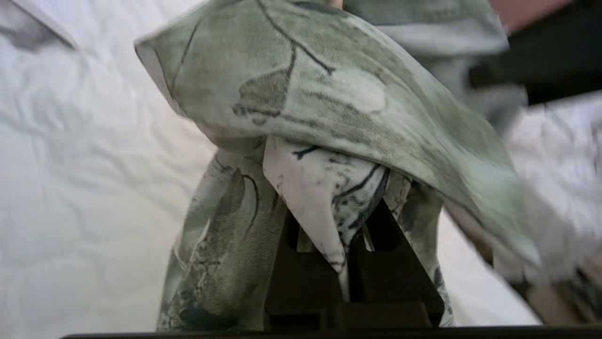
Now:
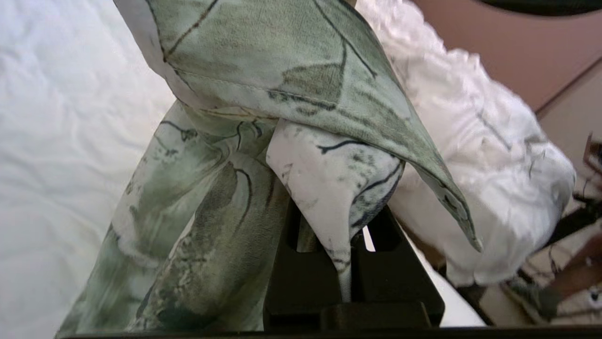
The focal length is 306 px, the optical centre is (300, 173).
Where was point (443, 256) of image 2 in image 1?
[492, 251]
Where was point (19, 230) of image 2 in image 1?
[114, 217]
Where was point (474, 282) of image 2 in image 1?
[523, 276]
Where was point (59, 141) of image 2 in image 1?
[136, 135]
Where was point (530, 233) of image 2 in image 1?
[593, 229]
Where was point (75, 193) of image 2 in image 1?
[153, 184]
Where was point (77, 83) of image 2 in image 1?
[147, 79]
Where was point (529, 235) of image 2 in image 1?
[591, 231]
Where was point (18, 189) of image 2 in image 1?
[109, 180]
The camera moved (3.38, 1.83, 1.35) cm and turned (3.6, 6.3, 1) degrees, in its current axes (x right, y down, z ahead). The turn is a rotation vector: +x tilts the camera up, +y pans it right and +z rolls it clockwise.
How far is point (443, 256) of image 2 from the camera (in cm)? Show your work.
Same point in image 1: (492, 251)
Lens distortion: small
Corrected for the turn = (492, 251) rotated by (-3.6, -6.3, -1) degrees = (452, 264)
Disparity in x = 452 - 443 = 9 px, too small to triangulate
Estimated depth ~ 103.0 cm
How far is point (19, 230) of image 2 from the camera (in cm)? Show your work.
Same point in image 1: (114, 217)
Lens distortion: small
Corrected for the turn = (114, 217) rotated by (-3.6, -6.3, -1) degrees = (63, 245)
Disparity in x = 63 - 19 = 44 px
Pixels from centre = 63 - 300 = -237 px
Depth = (focal length * move right - pixels from centre * move ahead) / disparity = (306 * 3.38 - (-237) * 1.35) / 44 = (1034.28 - (-319.95)) / 44 = 1354.23 / 44 = 30.8 cm
